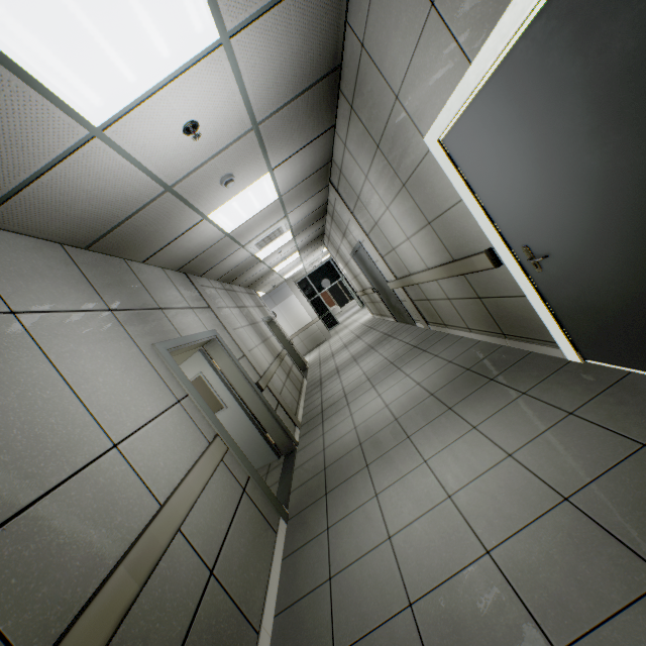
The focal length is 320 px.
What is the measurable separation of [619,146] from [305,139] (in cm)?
321

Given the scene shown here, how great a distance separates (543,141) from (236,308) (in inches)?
248

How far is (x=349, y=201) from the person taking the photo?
5598 mm

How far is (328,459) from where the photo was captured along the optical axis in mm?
3879

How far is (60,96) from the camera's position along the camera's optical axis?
172 cm

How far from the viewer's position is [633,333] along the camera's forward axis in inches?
77.5

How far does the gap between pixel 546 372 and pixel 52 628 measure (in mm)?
3380

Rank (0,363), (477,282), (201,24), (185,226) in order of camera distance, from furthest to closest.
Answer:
1. (185,226)
2. (477,282)
3. (201,24)
4. (0,363)

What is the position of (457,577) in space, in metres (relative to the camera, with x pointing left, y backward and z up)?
(-0.71, -1.70, -1.34)

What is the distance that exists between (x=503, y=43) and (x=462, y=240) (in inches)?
66.5

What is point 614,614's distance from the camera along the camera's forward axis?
1219 mm

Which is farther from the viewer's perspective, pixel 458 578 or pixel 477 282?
pixel 477 282

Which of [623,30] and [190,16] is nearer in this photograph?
[623,30]

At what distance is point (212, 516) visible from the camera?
2.36 metres

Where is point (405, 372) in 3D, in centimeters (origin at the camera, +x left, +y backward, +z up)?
(-124, -486, -75)

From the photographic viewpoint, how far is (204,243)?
4.77 m

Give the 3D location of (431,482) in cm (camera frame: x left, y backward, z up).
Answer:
(-82, -244, -121)

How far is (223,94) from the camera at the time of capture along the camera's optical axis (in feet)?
7.96

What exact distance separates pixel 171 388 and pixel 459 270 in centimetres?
308

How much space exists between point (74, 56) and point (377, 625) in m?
3.32

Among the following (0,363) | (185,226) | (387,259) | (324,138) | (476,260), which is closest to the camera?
(0,363)

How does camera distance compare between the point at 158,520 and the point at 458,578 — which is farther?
the point at 158,520

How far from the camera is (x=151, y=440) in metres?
2.29
